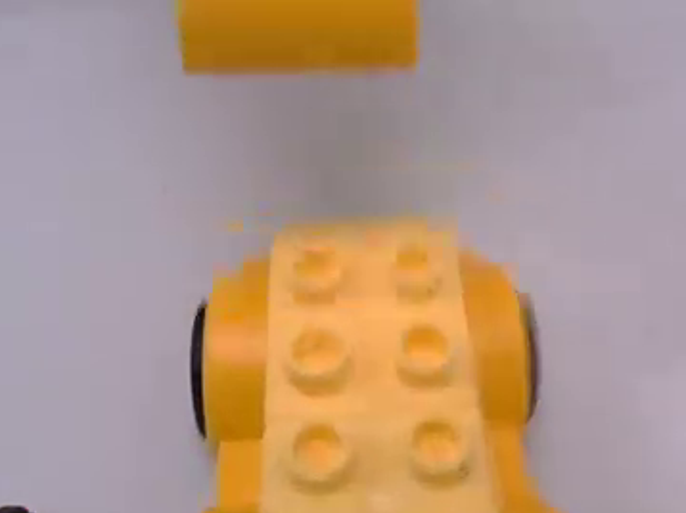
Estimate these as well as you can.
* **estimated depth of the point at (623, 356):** 6.3 inches
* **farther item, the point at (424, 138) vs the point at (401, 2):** The point at (424, 138)
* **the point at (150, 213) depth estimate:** 7.6 inches
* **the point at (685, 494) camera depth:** 5.5 inches
